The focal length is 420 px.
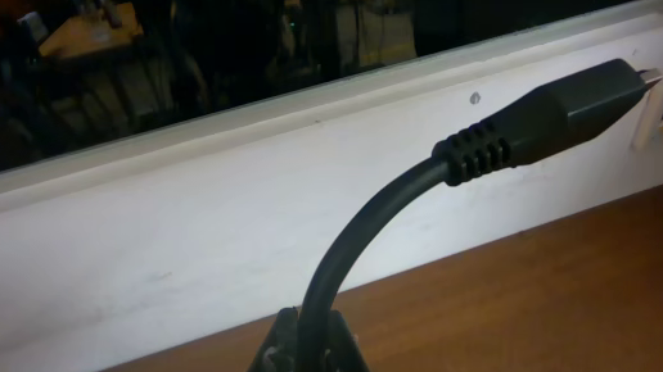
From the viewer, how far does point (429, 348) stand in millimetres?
680

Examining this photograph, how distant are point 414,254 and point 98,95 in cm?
58.3

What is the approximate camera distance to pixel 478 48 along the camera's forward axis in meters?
0.619

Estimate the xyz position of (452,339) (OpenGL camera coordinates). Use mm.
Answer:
(198, -251, -687)

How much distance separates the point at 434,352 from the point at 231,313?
35.0 cm

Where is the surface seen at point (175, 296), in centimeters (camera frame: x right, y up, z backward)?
(-25.5, -18.2, -67.3)

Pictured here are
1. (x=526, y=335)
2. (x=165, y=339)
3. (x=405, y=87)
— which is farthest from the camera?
(x=165, y=339)

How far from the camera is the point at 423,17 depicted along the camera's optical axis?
1.902ft

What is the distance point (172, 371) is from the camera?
2.304 feet

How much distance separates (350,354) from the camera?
0.072 m

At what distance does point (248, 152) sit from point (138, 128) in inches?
6.17

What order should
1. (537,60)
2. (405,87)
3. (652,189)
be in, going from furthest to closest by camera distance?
(652,189)
(537,60)
(405,87)

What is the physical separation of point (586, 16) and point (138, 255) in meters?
0.773

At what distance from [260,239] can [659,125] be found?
28.91 inches

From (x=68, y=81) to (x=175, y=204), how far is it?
204 millimetres

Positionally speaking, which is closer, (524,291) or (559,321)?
(559,321)

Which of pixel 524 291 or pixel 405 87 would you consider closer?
pixel 405 87

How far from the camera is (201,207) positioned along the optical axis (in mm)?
591

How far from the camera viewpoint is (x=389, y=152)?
0.634 metres

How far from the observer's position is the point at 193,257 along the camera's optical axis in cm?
63.7

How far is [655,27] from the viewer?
25.65 inches

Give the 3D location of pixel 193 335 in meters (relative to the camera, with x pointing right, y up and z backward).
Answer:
(-0.248, -0.268, -0.738)

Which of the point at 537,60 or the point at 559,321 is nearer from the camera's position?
the point at 537,60
